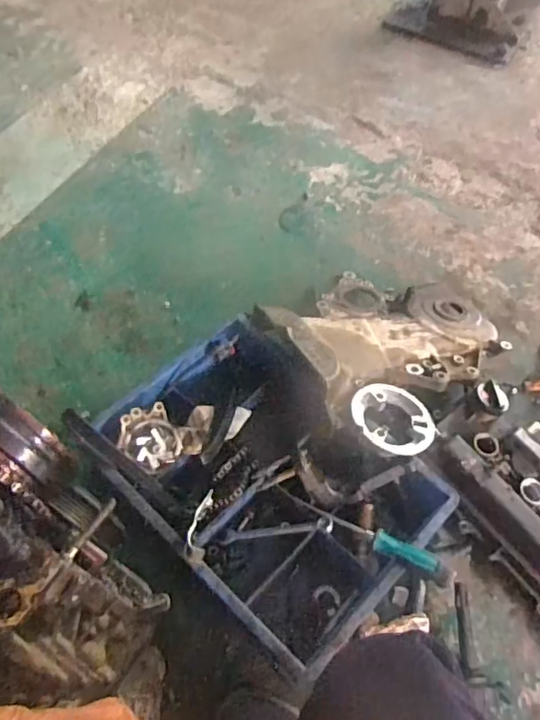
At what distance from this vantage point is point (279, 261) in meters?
1.09

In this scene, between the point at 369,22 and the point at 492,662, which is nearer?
the point at 492,662

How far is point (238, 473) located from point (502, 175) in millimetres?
929

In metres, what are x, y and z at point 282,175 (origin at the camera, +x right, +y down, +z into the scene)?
(0.027, -0.388, 1.227)

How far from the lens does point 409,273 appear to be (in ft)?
3.58

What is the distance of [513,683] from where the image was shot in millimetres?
754

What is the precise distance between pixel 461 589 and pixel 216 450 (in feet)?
1.24

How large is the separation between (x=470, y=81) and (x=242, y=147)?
1.960ft

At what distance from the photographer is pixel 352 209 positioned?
118.7 cm

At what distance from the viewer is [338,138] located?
4.226 feet

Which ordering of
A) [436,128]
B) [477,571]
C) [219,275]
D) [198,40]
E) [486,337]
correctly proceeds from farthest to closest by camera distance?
[198,40]
[436,128]
[219,275]
[486,337]
[477,571]

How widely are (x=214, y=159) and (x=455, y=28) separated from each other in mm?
794

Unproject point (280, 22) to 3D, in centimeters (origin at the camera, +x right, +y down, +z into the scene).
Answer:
(2.6, -85.4, 148.8)

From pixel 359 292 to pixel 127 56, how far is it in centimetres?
84.2

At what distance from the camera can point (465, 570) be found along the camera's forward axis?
2.702ft

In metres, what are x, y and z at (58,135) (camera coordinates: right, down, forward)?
(-0.451, -0.479, 1.249)

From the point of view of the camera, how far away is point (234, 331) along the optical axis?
0.89 m

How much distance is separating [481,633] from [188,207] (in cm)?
88.4

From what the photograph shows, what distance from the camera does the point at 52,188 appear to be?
115.6 centimetres

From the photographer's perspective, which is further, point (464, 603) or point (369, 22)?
point (369, 22)

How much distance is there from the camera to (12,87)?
131.3 cm

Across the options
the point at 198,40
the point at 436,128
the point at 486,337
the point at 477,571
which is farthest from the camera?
the point at 198,40
